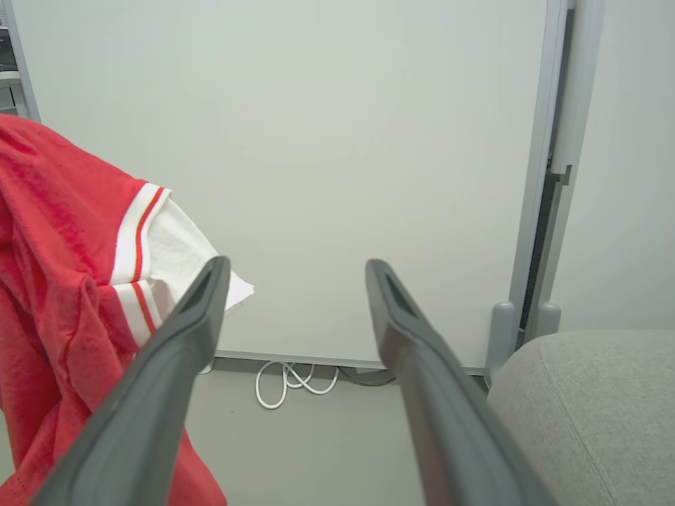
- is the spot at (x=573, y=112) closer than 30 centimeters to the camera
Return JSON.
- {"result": false}
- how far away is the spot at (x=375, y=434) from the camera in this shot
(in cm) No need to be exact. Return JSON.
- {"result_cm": 72}
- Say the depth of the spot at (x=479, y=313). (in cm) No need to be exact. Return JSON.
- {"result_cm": 73}
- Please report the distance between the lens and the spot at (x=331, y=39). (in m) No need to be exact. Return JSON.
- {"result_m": 0.57}
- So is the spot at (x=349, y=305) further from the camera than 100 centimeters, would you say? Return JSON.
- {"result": false}
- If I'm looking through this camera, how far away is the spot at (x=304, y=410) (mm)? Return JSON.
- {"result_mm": 766}
